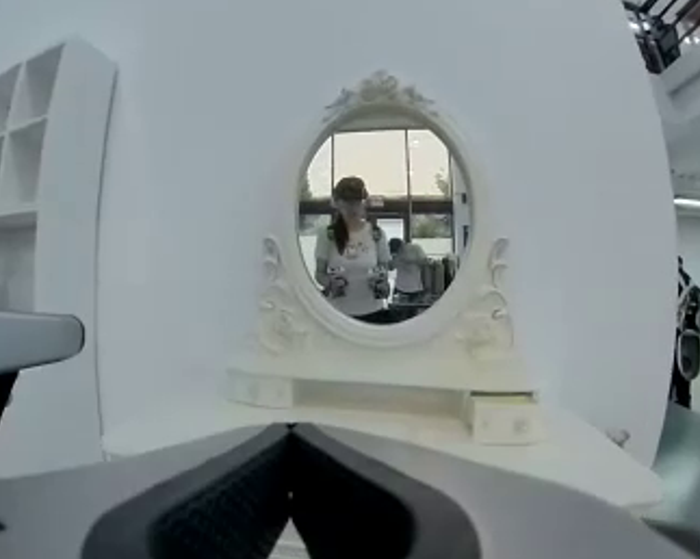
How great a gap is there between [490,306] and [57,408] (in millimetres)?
1410

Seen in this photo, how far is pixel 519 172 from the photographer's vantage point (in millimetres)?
789

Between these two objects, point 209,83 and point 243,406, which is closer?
point 243,406

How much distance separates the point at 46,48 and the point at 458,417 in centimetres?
169.2

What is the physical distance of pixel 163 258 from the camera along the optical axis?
90.0 cm

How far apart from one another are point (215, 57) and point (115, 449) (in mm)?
1112

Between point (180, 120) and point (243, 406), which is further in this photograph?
point (180, 120)

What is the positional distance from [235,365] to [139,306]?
0.398 metres

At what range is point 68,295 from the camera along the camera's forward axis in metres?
0.824

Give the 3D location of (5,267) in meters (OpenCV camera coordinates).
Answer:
(-1.467, -0.028, 0.941)

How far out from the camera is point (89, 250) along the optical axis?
912 mm

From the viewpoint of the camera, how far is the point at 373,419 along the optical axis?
72.0cm

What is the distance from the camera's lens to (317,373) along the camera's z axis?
775 mm

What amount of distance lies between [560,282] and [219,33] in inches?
49.39

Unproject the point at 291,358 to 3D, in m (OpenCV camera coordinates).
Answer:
(-0.150, 0.210, 0.842)

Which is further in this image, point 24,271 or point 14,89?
point 24,271

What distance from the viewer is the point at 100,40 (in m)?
0.918

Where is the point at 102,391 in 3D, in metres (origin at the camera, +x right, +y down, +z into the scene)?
(-0.876, 0.426, 0.951)

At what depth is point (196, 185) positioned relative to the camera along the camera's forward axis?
88.0cm

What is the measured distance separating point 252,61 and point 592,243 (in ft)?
3.573

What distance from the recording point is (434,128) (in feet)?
2.634
